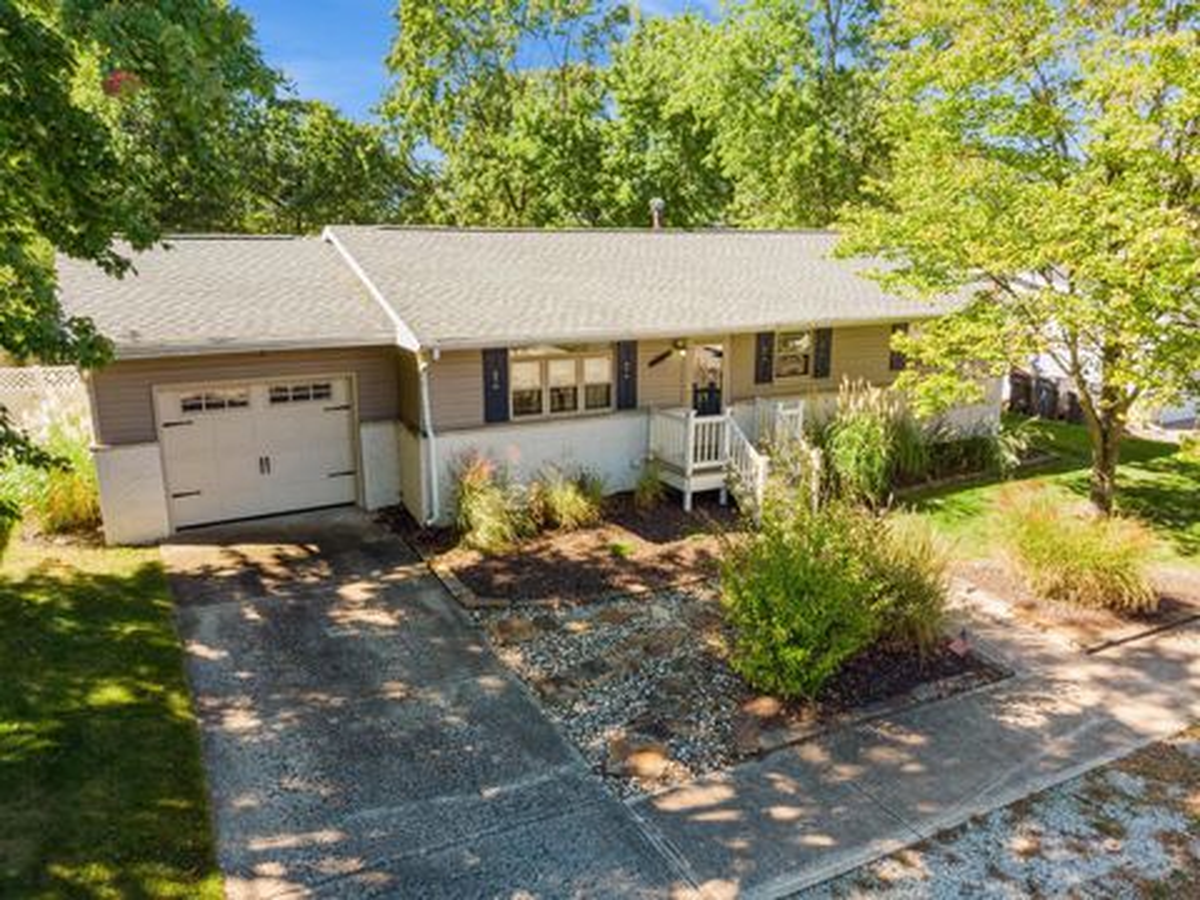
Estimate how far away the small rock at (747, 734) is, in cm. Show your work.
Edges: (747, 716), (747, 753)
True span ≈ 31.3 cm
Span in the image = 753 − 716 = 37 px
Focal length ≈ 780 px
Depth = focal length × true span / span in the image = 780 × 31.3 / 37 = 659.8 cm
